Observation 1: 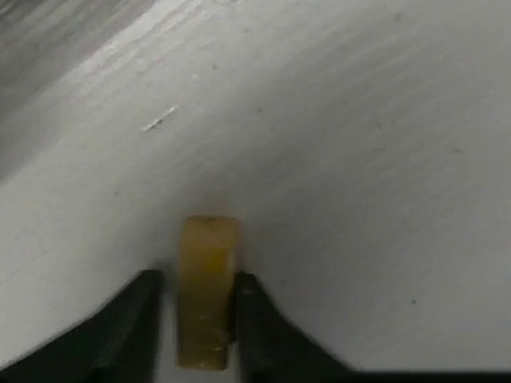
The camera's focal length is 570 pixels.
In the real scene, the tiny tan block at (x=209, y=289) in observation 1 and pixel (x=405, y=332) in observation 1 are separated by 58 mm, point to point.
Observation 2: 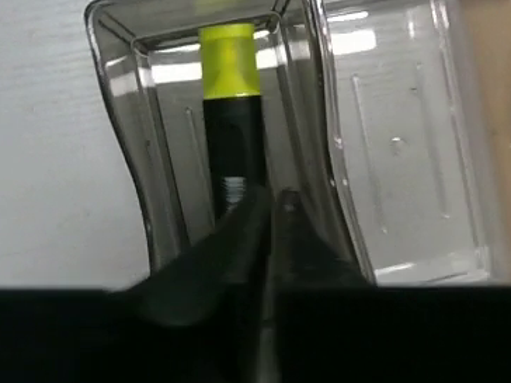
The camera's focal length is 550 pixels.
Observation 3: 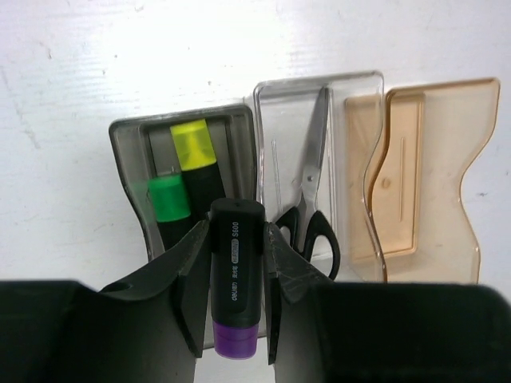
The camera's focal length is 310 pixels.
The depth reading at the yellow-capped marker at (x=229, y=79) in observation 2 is 239 mm.
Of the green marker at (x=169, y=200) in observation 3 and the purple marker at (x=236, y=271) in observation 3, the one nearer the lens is the purple marker.
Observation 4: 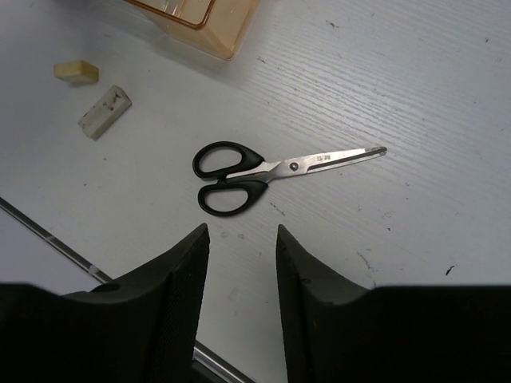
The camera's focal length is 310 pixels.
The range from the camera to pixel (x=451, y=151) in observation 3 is 280 mm.
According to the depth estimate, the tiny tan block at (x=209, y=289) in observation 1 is 138 mm from the camera.
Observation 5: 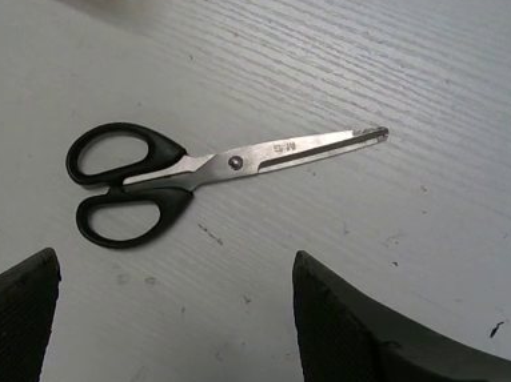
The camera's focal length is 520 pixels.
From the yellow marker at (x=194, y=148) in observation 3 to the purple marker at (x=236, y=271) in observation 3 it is 112 mm.
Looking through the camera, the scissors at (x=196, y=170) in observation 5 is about 259 mm away.
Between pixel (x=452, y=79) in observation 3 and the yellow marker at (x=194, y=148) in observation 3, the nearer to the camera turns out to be the yellow marker at (x=194, y=148) in observation 3.
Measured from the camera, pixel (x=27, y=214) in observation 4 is 334 mm away.
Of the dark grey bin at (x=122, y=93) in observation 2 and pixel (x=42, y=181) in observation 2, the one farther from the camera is pixel (x=42, y=181) in observation 2.
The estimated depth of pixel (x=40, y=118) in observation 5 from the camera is 272 mm.
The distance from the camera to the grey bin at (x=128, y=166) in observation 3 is 219 mm.
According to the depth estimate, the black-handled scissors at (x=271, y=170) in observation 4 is 260 mm from the camera.
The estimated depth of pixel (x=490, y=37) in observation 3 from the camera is 258 mm.
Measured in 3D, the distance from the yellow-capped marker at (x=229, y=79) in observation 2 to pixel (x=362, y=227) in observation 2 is 98 mm.
